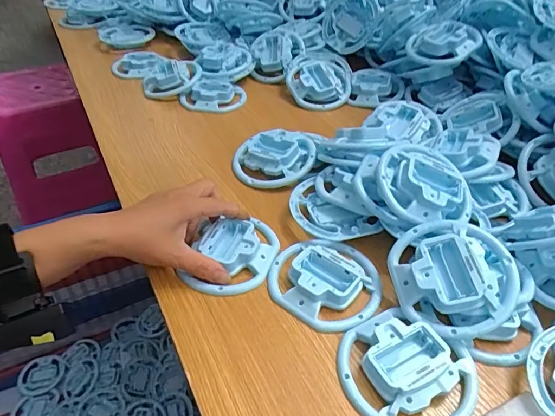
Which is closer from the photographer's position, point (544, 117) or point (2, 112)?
point (544, 117)

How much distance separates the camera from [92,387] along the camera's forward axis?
3.152 feet

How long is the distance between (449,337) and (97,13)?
3.143ft

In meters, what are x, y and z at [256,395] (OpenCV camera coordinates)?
(-0.016, 0.142, 0.310)

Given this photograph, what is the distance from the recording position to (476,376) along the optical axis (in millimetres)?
316

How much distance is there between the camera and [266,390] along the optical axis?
12.32 inches

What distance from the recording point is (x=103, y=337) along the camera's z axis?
1.09 metres

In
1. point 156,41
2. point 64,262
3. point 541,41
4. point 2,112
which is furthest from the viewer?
point 2,112

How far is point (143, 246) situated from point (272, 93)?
0.40 m

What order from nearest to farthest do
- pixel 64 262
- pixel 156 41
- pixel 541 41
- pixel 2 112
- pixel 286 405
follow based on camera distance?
pixel 286 405
pixel 64 262
pixel 541 41
pixel 156 41
pixel 2 112

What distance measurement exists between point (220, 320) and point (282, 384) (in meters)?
0.08

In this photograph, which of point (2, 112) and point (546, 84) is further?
point (2, 112)

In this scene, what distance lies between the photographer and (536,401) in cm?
30.0

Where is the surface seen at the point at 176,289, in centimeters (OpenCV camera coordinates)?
(-9.4, 7.6, 38.0)

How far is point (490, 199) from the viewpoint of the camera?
44.9cm

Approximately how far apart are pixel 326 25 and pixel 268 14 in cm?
10.5

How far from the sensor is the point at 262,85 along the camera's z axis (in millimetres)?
691

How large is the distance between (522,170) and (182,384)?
84.2cm

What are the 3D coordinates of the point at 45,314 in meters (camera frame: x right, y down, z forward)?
(-0.191, 0.088, 0.338)

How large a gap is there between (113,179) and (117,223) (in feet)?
0.57

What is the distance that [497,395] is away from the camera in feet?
1.03

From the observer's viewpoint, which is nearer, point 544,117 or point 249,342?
point 249,342

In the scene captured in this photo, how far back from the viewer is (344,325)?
350 millimetres
